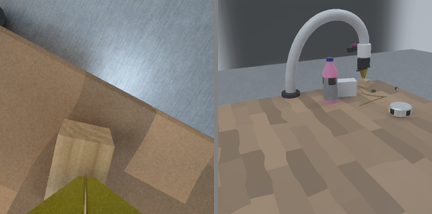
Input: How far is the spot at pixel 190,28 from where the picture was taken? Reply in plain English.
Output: Depth: 90.0 centimetres.
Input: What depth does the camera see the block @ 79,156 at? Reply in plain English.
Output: That's 14.3 centimetres.
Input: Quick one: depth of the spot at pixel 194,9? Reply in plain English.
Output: Estimated at 88.8 centimetres.
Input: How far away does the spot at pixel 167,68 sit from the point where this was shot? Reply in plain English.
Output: The camera is 92.2 centimetres from the spot at pixel 167,68.
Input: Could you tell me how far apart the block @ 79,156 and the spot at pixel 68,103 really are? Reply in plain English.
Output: It's about 4.4 centimetres.
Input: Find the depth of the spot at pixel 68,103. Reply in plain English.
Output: 17.3 centimetres.
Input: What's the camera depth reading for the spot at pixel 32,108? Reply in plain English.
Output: Its depth is about 17.2 centimetres.
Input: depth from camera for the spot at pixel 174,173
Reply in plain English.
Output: Roughly 18.9 centimetres.
